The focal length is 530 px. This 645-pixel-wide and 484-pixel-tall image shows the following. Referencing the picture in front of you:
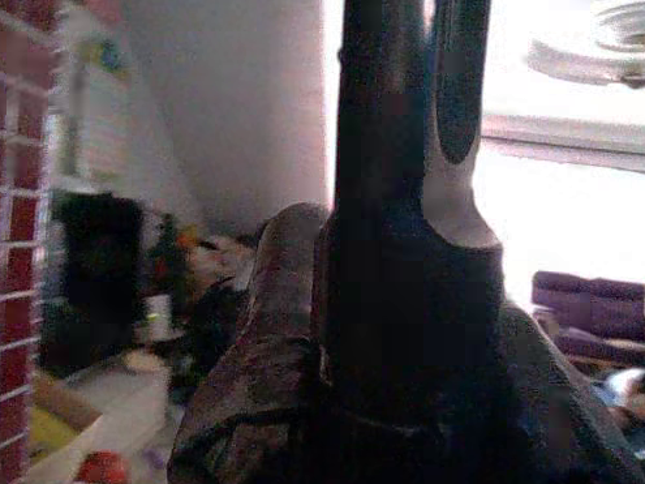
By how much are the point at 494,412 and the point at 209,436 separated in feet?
0.103

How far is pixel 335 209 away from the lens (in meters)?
0.064

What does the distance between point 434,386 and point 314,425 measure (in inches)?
0.55

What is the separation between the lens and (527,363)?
2.43 inches

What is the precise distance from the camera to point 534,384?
2.32 inches

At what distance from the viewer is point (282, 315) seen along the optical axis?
6.9 cm

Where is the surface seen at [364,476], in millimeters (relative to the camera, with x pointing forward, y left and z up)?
(60, -5, -27)

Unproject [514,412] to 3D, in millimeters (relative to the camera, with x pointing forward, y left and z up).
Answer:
(56, -21, -19)

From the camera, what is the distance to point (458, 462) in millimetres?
59

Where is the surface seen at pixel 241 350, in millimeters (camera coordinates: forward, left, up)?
(66, 10, -13)

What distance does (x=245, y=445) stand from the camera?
0.178 ft

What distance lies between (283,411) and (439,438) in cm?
1.8

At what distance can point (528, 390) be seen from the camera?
0.058 metres

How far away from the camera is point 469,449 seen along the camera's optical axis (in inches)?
2.32

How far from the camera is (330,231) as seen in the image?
0.209 ft
